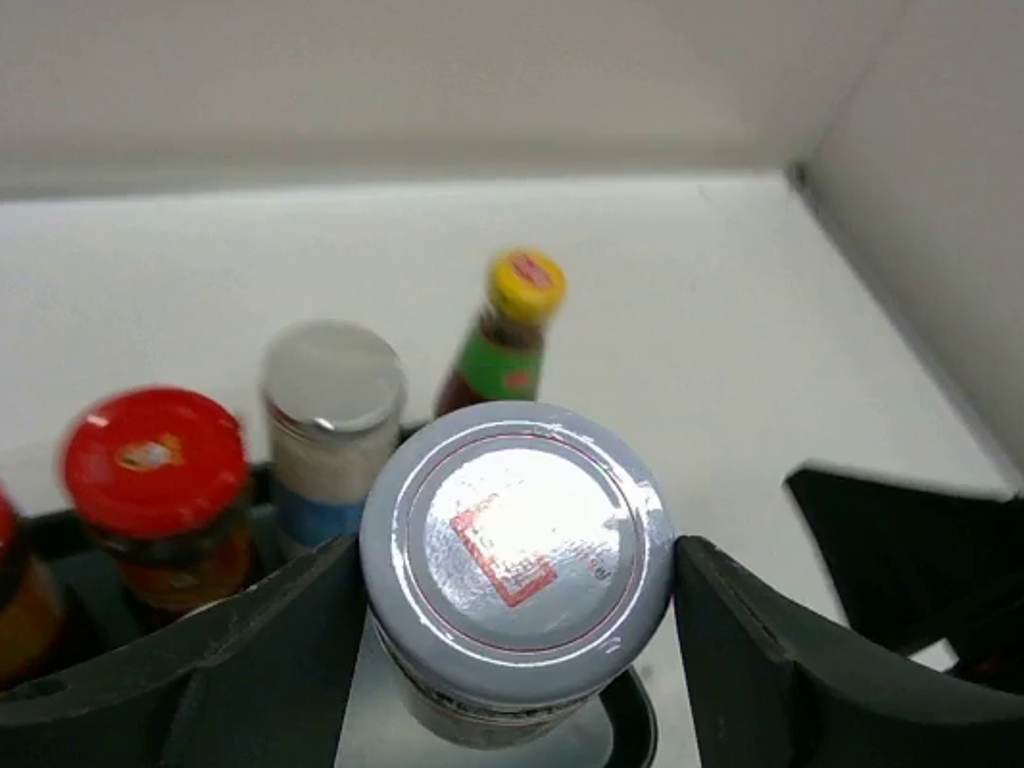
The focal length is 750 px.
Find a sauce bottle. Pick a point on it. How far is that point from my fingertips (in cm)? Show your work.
Where the fingertips would meet: pixel (519, 555), depth ≈ 14.9 cm
Sauce bottle: pixel (500, 360), depth ≈ 33.1 cm
Forward = object depth - fingertip depth = 33.1 - 14.9 = 18.2 cm
Right of the fingertips ≈ -1.4 cm
Down from the fingertips ≈ -6.6 cm
Total distance = √(forward² + right² + down²) = √(18.2² + (-1.4)² + (-6.6)²) = 19.4 cm
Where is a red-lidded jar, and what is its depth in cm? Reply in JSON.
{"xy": [154, 461], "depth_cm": 28.3}
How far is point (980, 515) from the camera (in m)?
0.223
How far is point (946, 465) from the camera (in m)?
0.597
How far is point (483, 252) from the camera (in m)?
0.588
